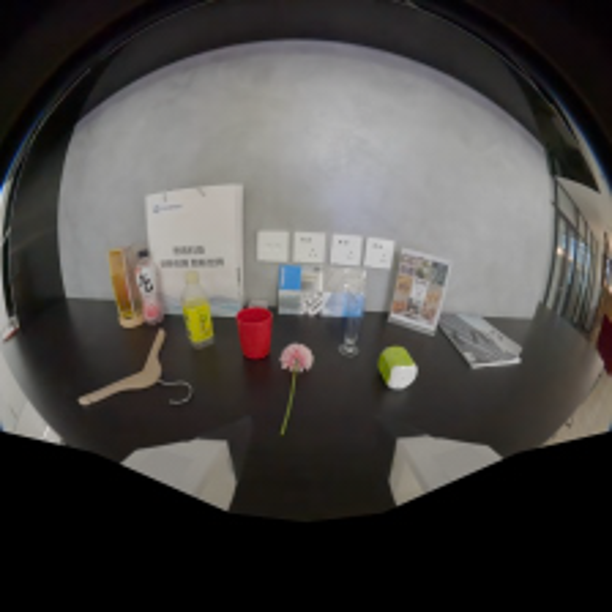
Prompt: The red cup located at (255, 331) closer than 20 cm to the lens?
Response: no

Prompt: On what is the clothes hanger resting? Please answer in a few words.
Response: On the dark tabletop.

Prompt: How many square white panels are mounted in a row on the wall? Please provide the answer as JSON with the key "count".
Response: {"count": 4}

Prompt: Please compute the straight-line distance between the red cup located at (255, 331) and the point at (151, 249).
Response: From the red cup located at (255, 331) to the point at (151, 249) it is 39.1 cm.

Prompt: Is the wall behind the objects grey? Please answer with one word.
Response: Yes

